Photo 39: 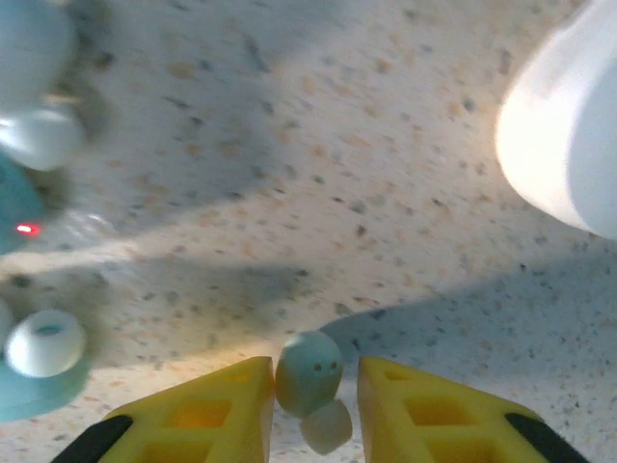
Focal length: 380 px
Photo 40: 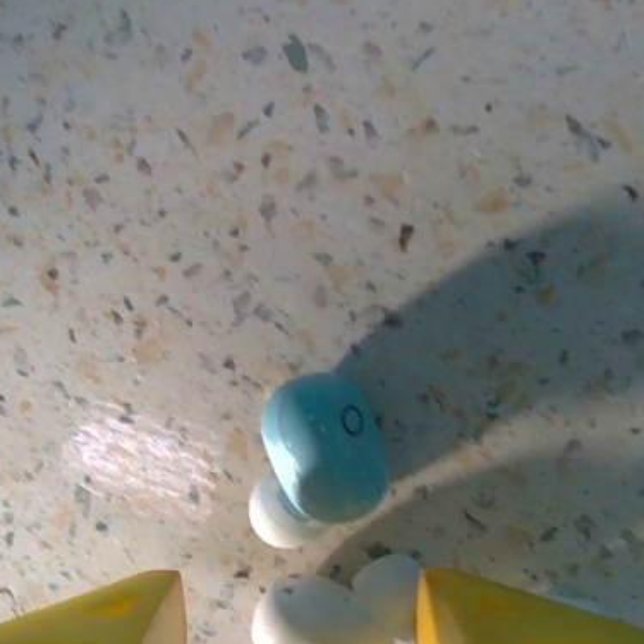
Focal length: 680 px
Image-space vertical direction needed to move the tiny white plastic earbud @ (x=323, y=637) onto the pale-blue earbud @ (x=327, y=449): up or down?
Up
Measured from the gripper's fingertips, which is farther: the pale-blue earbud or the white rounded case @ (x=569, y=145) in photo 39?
The white rounded case
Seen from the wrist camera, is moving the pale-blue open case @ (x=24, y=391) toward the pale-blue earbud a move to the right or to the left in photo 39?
Right
